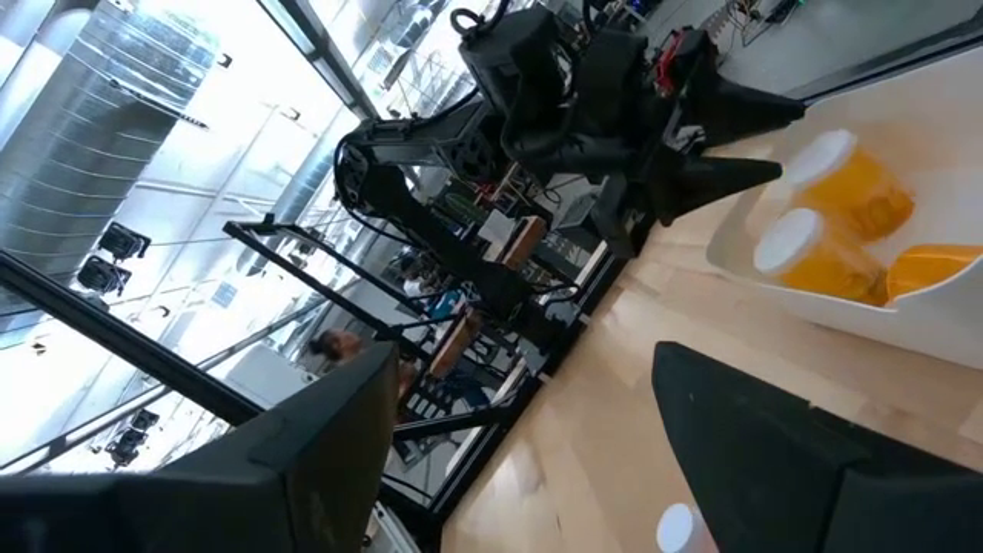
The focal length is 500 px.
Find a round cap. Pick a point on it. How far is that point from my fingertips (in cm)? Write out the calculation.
Where the fingertips would meet: pixel (538, 360), depth: about 10.9 cm
Round cap: pixel (793, 235), depth: about 29.8 cm
Ahead = object depth - fingertip depth = 29.8 - 10.9 = 18.9 cm
Right of the fingertips: about 17.3 cm
Down from the fingertips: about -4.2 cm
Straight-line distance = sqrt(ahead^2 + right^2 + down^2) = sqrt(18.9^2 + 17.3^2 + (-4.2)^2) = 26.0 cm
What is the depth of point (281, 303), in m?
4.750
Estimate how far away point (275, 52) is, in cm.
389.0
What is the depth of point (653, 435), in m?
0.432
